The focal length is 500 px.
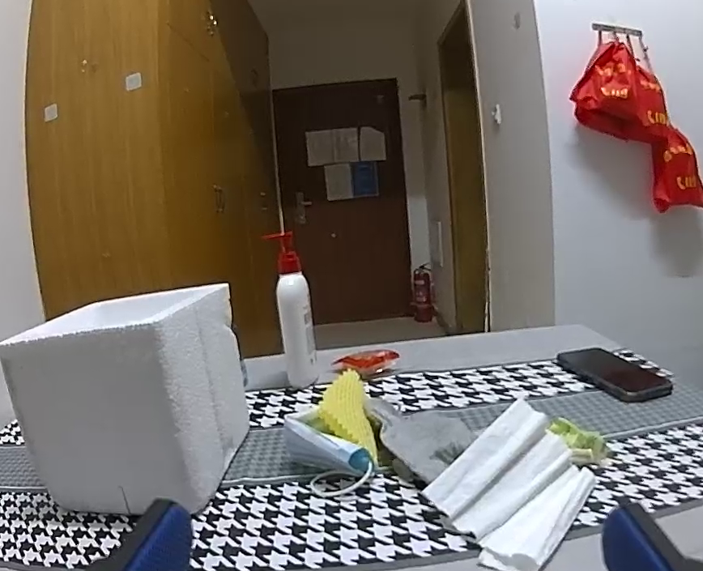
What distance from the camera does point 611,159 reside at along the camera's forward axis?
1.472 m

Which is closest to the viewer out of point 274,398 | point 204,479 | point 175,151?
point 204,479

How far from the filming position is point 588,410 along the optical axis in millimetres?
471

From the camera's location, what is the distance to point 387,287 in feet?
13.961

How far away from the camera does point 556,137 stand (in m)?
1.469

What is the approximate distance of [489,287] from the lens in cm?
238.4

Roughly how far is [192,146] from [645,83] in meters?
1.703

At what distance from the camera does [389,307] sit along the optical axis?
428.3 centimetres

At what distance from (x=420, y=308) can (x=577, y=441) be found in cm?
372.3

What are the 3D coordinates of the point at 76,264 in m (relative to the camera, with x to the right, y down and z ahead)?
(-1.021, -0.112, 1.646)

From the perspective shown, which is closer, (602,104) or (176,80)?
(602,104)

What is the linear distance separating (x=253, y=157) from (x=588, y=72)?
228.9 centimetres

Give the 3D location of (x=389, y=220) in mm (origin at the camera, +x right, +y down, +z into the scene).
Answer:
(318, -551, 4177)

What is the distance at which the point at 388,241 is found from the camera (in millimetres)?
4205

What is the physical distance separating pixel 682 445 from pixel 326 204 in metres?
3.917

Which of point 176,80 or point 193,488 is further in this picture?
point 176,80

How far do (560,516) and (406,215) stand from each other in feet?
13.003

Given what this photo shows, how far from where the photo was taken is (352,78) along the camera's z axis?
13.117 feet

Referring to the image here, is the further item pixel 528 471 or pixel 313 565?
pixel 528 471

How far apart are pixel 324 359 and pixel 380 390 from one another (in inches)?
6.68

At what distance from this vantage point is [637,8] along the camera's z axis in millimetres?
1383

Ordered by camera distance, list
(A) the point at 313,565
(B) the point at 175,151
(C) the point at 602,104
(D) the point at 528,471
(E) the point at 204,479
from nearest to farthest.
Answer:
(A) the point at 313,565, (D) the point at 528,471, (E) the point at 204,479, (C) the point at 602,104, (B) the point at 175,151

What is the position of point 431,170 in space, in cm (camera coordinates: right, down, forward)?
(59.5, -89.4, 372.1)
